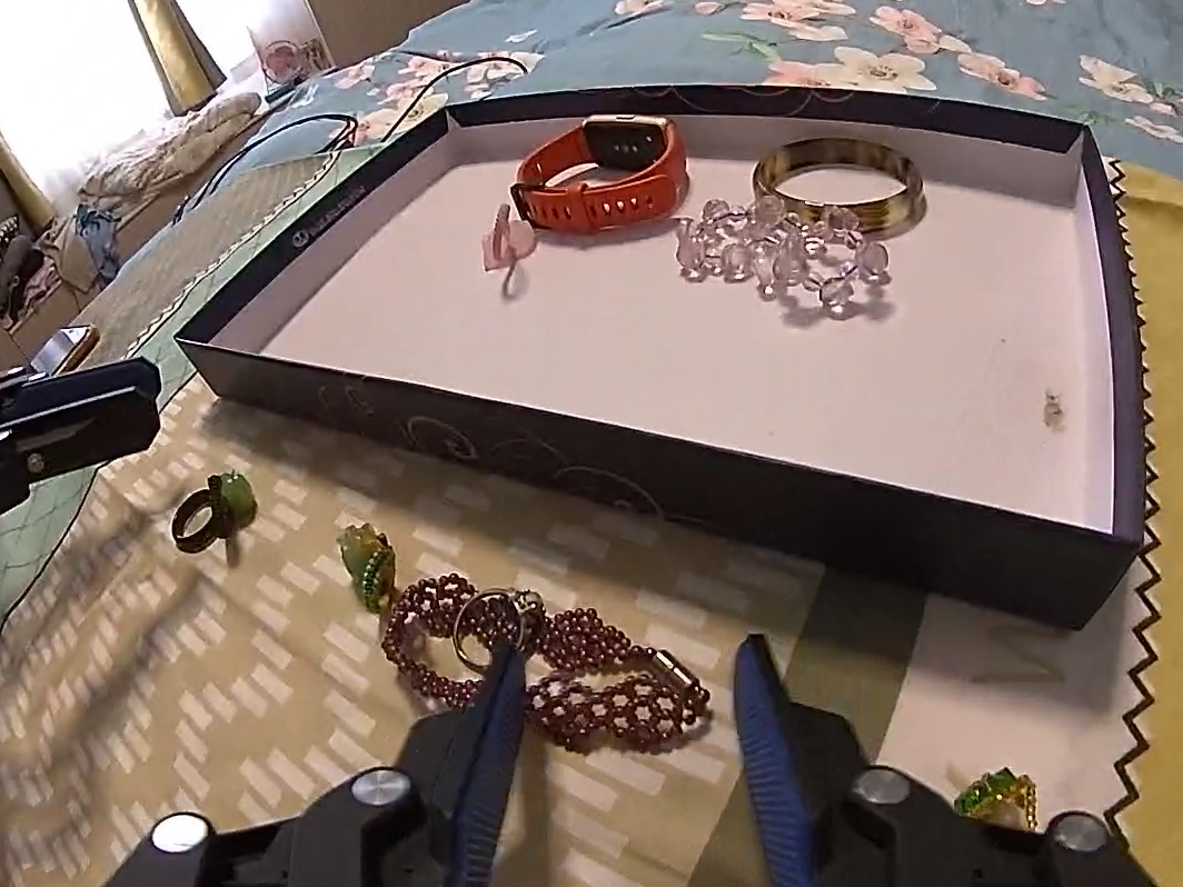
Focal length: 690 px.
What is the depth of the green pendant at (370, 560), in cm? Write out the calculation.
Actual span ≈ 2.2 cm
Opposite edges: (356, 525), (389, 607)
Apparent span = √((389 - 356)² + (607 - 525)²) = 88 px
Depth = focal length × actual span / apparent span = 690 × 2.2 / 88 = 17.3 cm
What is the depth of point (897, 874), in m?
0.06
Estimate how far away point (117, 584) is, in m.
0.19
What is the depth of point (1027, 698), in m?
0.11
